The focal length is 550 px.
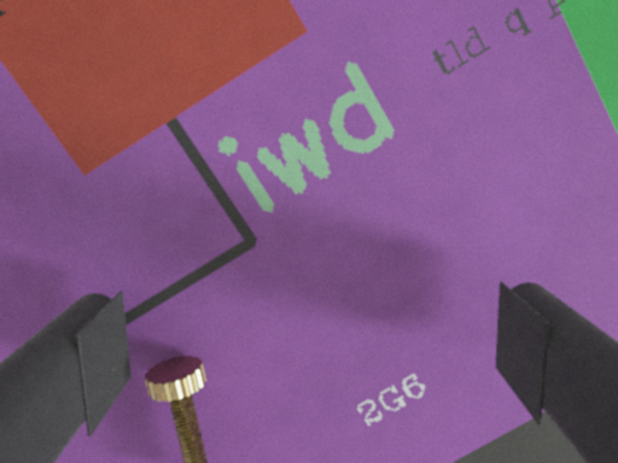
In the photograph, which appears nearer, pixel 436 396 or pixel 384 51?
pixel 384 51

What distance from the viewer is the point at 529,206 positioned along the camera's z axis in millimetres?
137

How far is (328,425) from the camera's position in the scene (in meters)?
0.15

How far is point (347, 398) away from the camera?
14.8 centimetres

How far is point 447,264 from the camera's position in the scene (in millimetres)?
140

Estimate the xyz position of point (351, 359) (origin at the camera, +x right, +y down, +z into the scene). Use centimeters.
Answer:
(1.1, 3.4, 14.5)

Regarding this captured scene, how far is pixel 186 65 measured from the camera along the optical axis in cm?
12.6

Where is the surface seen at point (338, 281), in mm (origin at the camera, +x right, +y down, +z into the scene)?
(8, 13, 140)

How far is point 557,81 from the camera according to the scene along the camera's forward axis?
0.426 feet

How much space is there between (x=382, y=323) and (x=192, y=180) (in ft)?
0.20

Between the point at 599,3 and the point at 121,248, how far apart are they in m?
0.13

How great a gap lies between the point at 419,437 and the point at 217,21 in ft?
0.39

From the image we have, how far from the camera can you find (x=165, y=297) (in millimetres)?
139

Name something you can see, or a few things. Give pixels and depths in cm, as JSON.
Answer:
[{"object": "bolt", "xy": [178, 388], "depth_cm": 12.9}]

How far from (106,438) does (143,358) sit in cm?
2.6

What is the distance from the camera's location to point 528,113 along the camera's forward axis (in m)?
0.13

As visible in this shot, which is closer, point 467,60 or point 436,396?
point 467,60
